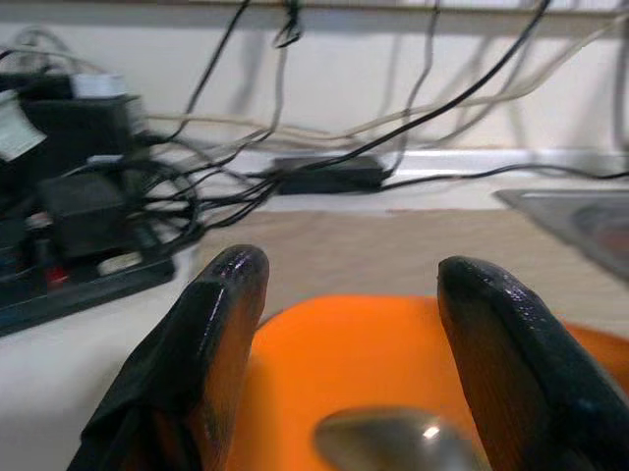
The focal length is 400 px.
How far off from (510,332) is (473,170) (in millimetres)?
513

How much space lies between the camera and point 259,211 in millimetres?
413

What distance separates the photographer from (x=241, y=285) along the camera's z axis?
83mm

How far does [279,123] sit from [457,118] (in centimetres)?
23.4

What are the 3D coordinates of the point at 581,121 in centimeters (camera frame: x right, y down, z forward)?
(36.2, -16.1, 54.4)

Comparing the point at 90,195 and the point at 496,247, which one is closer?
the point at 90,195

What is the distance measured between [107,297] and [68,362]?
56mm

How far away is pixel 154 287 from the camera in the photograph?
0.290 m

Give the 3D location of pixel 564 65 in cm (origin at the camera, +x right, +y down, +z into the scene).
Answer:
(31.5, -22.1, 50.5)

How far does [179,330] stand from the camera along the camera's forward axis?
2.59 inches

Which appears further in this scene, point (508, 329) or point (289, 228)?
point (289, 228)

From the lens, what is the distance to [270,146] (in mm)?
496

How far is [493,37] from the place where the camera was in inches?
18.76

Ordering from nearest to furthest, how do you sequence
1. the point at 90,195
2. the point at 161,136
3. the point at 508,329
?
the point at 508,329 < the point at 90,195 < the point at 161,136

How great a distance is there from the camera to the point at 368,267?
316mm

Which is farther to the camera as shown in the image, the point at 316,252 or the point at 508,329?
the point at 316,252

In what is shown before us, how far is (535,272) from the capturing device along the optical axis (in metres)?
0.318

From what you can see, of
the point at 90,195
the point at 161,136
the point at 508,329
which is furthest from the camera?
the point at 161,136

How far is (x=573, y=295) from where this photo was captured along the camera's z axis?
0.945 feet

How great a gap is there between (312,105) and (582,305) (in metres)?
0.359

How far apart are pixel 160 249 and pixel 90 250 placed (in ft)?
0.171

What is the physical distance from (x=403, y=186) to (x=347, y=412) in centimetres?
35.7

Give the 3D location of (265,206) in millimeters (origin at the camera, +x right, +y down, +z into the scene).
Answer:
(-58, -33, 433)
